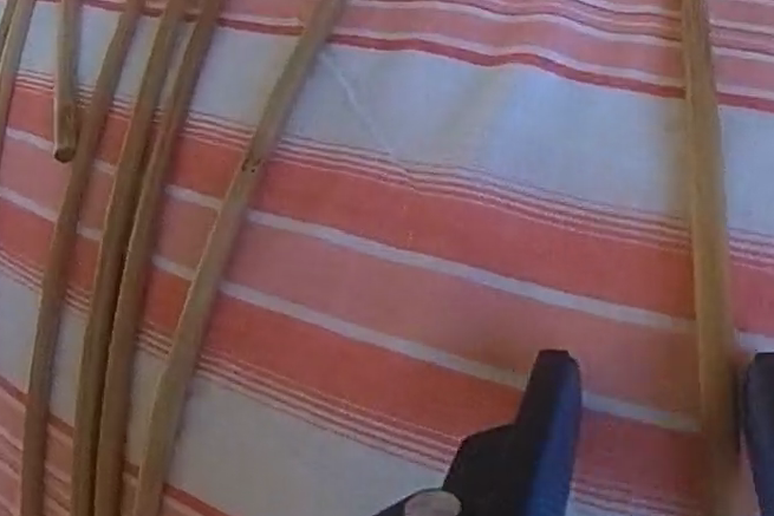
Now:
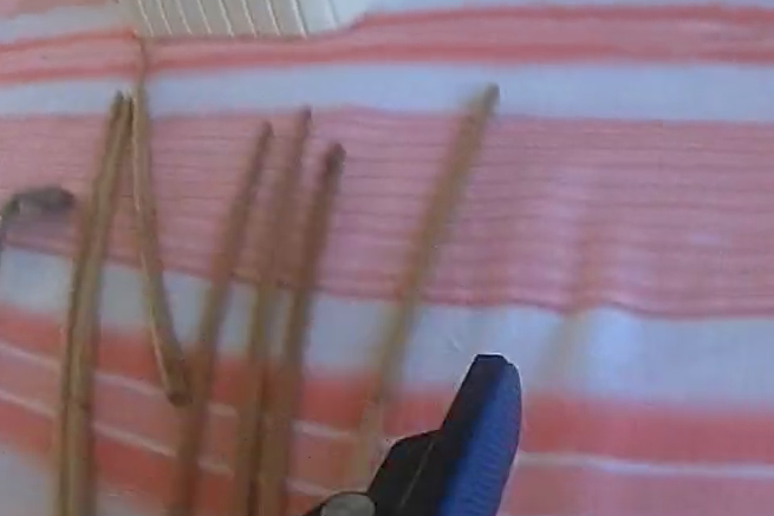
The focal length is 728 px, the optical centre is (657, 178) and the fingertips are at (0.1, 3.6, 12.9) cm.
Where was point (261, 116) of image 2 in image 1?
out of view
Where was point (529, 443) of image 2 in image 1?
[402, 238]
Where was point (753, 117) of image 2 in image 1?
out of view
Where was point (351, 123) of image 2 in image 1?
out of view
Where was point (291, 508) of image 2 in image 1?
[155, 295]
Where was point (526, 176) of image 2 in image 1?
out of view
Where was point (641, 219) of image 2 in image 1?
out of view
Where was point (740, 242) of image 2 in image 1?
[730, 0]
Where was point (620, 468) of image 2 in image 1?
[508, 289]
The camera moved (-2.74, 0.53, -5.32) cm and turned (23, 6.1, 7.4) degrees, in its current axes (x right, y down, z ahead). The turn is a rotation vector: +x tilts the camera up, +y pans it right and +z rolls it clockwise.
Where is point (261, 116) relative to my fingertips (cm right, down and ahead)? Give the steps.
Match in image 1: out of view, so can't triangulate
Estimated depth ≈ 26.2 cm
Right of the camera ≈ -16.0 cm
Down from the camera ≈ -2.5 cm
From the fingertips = (right, down, depth) - fingertips = (-16.0, -2.5, 26.2) - (0.1, 3.6, 12.9) = (-16.1, -6.1, 13.3) cm
Between the fingers? no
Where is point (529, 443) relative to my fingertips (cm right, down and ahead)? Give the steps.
Match in image 1: (402, 238)
Lens distortion: large, but it mostly cancels out here
Without the rotation = (402, 238) rotated by (-23, -6.1, -7.4) degrees = (300, 618)
Shift in x = 300 - 529 = -229 px
Pixels from centre = 300 - 657 = -357 px
Depth = (focal length * move right - pixels from centre * move ahead) / shift = (728 * (-2.74) - (-357) * (-5.32)) / (-229) = (-1994.72 - 1899.24) / (-229) = -3893.96 / (-229) = 17.0 cm
Right of the camera ≈ -3.2 cm
Down from the camera ≈ 6.6 cm
From the fingertips = (right, down, depth) - fingertips = (-3.2, 6.6, 17.0) - (0.1, 3.6, 12.9) = (-3.3, 3.0, 4.1) cm
Between the fingers? no
